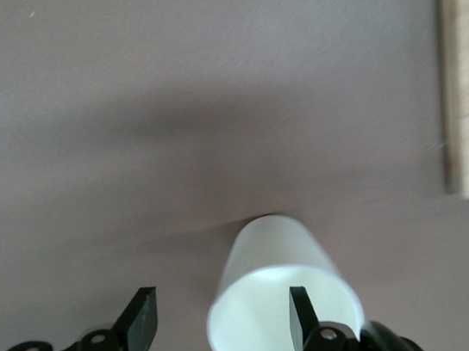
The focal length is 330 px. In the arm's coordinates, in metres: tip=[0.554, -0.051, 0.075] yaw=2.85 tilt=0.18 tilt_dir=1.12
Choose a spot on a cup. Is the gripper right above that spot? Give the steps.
Cup: at (274, 256)
Going straight down, the gripper lands at: (222, 292)
Gap right in the picture ≈ 0.026 m
Gap up in the picture ≈ 0.019 m
Picture right, in the arm's axes = (cos(yaw), sin(yaw)) = (cos(2.85), sin(2.85)) = (-0.958, 0.287)
Picture up, in the arm's axes = (-sin(yaw), cos(yaw)) = (-0.287, -0.958)
Move = gap right · picture right + gap up · picture up = 0.026 · (-0.958, 0.287) + 0.019 · (-0.287, -0.958) = (-0.030, -0.011) m
Target = tip + move = (0.554, -0.051) + (-0.030, -0.011) = (0.524, -0.062) m
Length of the move = √((-0.030)² + (-0.011)²) = 0.032 m
Lined up (within 0.02 m)? 0.032 ≥ 0.02, so no
